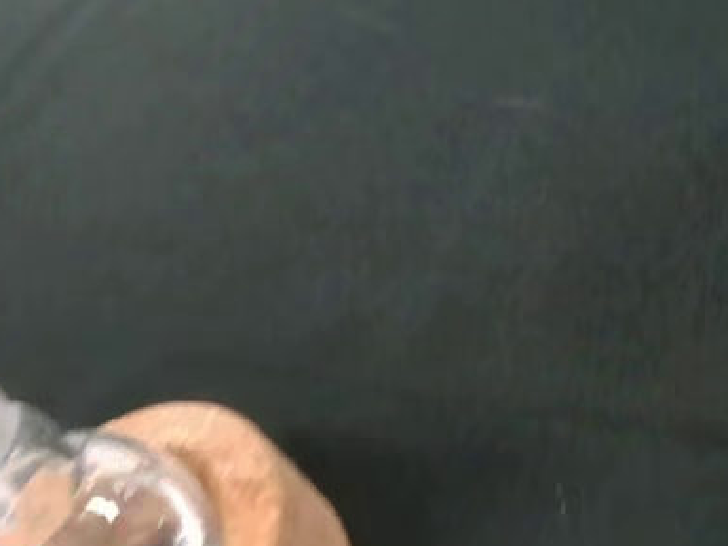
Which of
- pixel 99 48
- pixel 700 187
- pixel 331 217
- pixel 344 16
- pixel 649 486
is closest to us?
pixel 649 486

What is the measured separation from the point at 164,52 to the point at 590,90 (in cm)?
19.0

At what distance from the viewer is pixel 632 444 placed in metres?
0.22

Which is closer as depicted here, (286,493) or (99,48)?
(286,493)

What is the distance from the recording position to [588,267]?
26.1 cm

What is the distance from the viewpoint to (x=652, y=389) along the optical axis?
229 mm

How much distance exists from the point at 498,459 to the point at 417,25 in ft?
0.57

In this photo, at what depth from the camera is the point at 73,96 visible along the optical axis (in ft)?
1.46

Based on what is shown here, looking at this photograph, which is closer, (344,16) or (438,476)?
(438,476)

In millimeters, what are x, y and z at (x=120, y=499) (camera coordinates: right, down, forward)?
(-44, 42, 216)

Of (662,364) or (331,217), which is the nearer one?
(662,364)

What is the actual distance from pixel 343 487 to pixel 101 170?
186mm

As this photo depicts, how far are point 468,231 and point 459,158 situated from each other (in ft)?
0.10

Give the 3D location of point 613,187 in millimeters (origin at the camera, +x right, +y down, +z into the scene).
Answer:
(59, -20, 274)

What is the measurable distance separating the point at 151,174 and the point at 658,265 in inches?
7.42

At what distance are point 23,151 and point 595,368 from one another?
267 mm

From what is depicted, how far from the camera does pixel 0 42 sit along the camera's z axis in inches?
20.24

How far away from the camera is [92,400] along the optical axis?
31.5 centimetres

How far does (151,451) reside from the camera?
0.23 m

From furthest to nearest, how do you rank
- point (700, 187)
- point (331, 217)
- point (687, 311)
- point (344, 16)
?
point (344, 16)
point (331, 217)
point (700, 187)
point (687, 311)

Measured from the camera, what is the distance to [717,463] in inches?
8.31

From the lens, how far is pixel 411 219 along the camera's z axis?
0.30 m

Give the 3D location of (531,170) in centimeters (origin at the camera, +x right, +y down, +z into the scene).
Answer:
(4.2, -2.6, 29.3)
